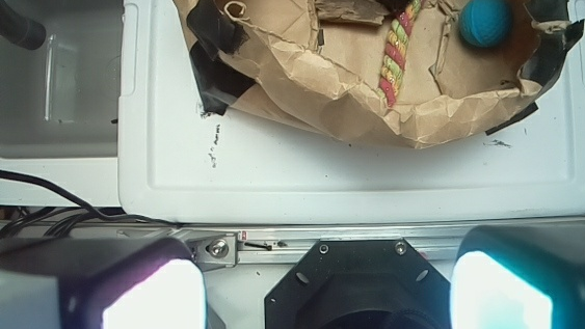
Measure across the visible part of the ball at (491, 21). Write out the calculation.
Actual size ≈ 3.9 cm
Endpoints: (458, 21), (511, 21)
Size in the image = 511 − 458 = 53 px
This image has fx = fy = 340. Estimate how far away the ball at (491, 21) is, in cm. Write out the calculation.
Depth = focal length × actual size ÷ size in the image = 340 × 3.9 ÷ 53 = 25.0 cm
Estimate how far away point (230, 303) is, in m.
0.277
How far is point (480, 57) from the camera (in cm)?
28.3
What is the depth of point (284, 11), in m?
0.287
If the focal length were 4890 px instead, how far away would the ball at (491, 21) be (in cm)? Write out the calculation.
Depth = focal length × actual size ÷ size in the image = 4890 × 3.9 ÷ 53 = 359.8 cm
